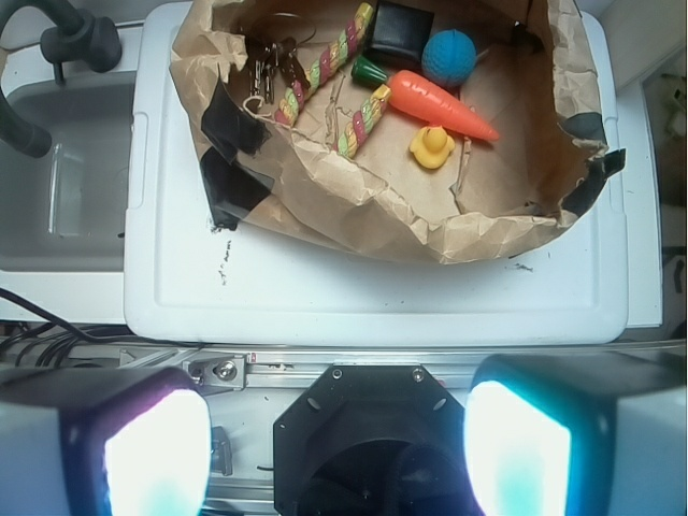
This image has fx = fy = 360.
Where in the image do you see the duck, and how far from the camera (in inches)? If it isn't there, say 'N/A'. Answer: (x=431, y=147), 10.4 inches
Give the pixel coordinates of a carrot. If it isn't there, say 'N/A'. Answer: (x=443, y=105)
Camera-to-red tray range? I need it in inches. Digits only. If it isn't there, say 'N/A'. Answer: N/A
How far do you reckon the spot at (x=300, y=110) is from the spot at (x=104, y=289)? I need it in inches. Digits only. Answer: 8.5
